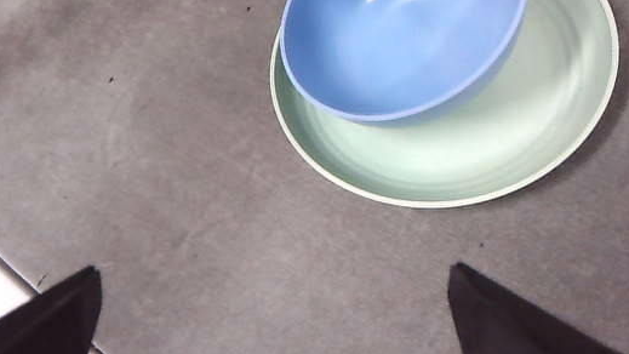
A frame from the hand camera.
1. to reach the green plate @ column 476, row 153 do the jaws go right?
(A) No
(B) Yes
B
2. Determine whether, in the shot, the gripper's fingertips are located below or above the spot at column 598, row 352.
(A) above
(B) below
A
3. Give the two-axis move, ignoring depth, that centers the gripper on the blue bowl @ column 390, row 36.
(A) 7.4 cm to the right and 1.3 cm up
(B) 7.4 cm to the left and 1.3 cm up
A
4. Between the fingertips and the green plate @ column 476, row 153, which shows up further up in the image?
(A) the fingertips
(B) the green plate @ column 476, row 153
B
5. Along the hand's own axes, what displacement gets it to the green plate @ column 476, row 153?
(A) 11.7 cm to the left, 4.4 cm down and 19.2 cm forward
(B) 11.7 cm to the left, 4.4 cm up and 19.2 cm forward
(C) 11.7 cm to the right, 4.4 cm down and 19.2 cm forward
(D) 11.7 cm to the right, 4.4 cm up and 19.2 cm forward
C
